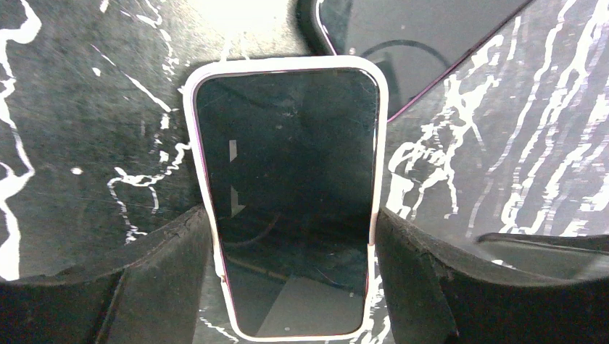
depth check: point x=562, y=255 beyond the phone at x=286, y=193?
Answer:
yes
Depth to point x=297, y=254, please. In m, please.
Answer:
0.148 metres or so.
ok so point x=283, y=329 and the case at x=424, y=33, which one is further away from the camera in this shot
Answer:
The farther one is point x=283, y=329.
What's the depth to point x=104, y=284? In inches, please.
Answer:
It's roughly 2.4 inches from the lens.
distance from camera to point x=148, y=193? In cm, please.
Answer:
It's about 13.2 centimetres away.
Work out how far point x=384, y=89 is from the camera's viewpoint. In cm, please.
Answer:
12.1 centimetres or so.
